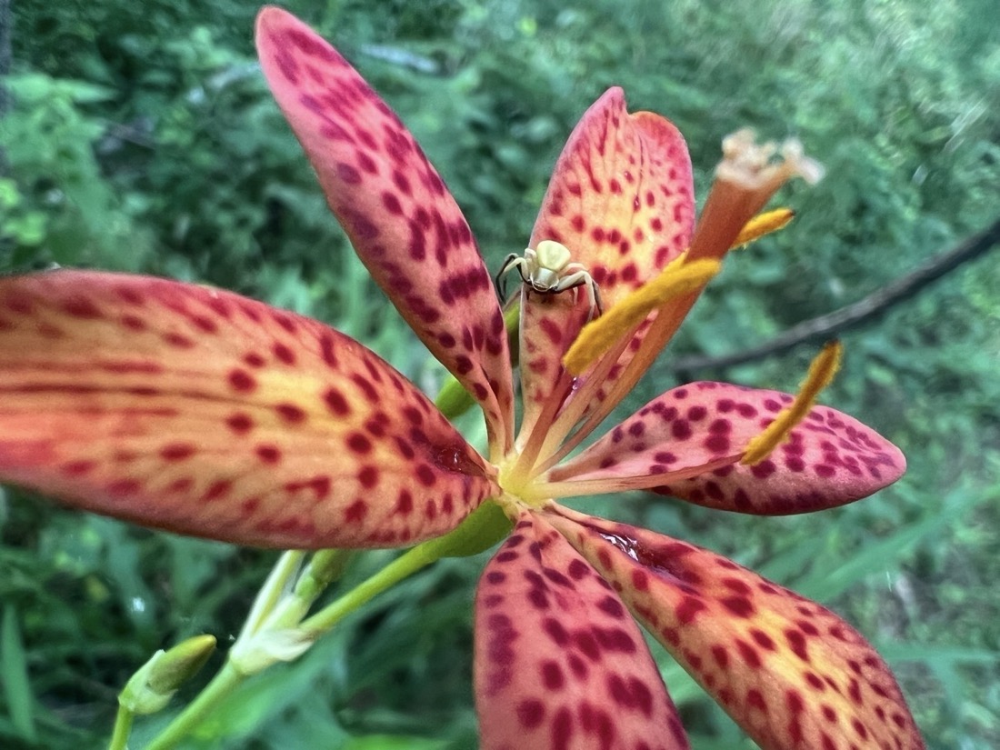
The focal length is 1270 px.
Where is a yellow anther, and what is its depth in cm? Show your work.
Location: (635, 311)
Edge pixels: (563, 363), (717, 261)
Span in the image = √((717 - 563)² + (363 - 261)²) = 185 px
Actual span ≈ 1.1 cm
Distance from the camera = focal length × actual span / span in the image = 1270 × 1.1 / 185 = 7.6 cm
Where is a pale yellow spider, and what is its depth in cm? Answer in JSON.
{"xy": [552, 272], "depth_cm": 8.6}
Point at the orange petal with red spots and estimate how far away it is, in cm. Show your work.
Location: (392, 208)
Edge pixels: (269, 7), (512, 418)
Span in the image = √((512 - 269)² + (418 - 7)²) = 477 px
Actual span ≈ 2.9 cm
Distance from the camera = focal length × actual span / span in the image = 1270 × 2.9 / 477 = 7.7 cm
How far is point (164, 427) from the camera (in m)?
0.06
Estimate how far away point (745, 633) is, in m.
0.08
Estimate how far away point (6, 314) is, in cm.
6.3
